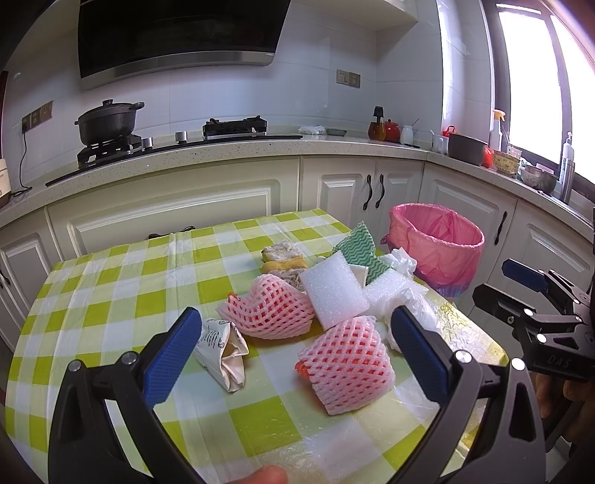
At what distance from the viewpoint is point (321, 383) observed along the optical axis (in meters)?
0.18

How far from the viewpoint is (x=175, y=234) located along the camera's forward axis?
0.52 m

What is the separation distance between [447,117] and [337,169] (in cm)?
82.4

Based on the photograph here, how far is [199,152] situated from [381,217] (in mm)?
703

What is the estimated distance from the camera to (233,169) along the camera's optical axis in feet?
1.77

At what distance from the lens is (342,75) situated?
106.1 cm

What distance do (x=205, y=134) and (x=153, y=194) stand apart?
291 millimetres

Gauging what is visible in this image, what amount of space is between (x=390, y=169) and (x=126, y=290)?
2.876 ft

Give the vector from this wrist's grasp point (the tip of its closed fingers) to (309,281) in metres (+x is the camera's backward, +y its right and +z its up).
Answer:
(-0.108, 0.014, -0.003)

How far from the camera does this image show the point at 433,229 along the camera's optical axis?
563mm

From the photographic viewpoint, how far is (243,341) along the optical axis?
216mm

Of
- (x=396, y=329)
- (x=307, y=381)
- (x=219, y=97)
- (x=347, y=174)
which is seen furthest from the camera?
(x=219, y=97)

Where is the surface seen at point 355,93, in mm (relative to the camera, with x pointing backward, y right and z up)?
(-1147, 363, 929)

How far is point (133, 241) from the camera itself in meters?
0.49

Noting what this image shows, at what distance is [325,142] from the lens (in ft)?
1.92

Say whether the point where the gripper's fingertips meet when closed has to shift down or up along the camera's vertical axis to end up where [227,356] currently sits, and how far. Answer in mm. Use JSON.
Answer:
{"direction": "down", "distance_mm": 77}

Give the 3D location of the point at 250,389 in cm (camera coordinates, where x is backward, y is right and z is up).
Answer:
(-21.1, -5.0, -15.7)

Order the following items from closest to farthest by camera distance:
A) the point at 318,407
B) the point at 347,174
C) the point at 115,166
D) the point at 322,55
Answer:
1. the point at 318,407
2. the point at 115,166
3. the point at 347,174
4. the point at 322,55

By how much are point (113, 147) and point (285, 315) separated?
759 mm

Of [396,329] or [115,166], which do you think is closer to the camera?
[396,329]

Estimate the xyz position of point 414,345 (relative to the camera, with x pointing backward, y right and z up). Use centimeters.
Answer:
(-8.5, 5.2, -4.4)

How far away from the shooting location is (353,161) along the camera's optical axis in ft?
2.26

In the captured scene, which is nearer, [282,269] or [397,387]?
[397,387]

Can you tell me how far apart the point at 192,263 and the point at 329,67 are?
1262 millimetres

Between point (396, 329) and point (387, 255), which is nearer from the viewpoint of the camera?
point (396, 329)

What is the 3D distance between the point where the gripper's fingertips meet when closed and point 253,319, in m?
0.12

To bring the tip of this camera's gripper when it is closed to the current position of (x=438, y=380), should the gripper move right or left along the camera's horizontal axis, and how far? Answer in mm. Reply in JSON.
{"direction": "right", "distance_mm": 53}
